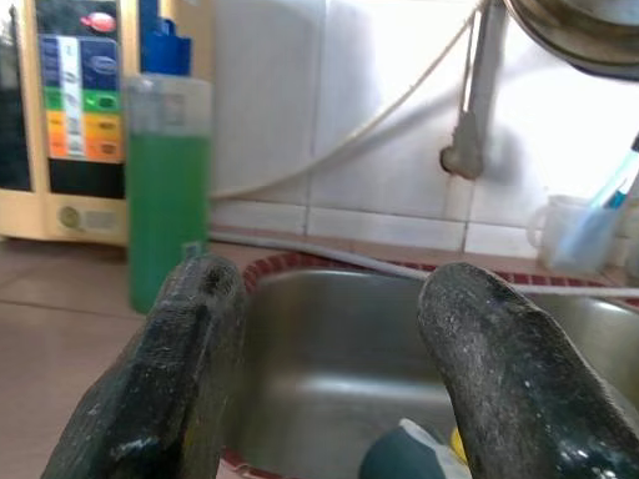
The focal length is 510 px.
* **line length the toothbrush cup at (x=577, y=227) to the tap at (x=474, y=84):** 0.19m
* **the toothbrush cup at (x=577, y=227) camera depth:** 0.54m
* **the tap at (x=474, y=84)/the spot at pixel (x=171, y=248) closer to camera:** The spot at pixel (x=171, y=248)
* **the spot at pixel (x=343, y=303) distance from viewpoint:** 0.55m
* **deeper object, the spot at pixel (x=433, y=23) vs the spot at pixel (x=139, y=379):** The spot at pixel (x=433, y=23)
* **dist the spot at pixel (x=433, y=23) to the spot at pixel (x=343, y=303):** 0.32m
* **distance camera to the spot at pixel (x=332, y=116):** 0.59m
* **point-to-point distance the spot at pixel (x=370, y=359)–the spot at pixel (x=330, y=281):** 0.10m
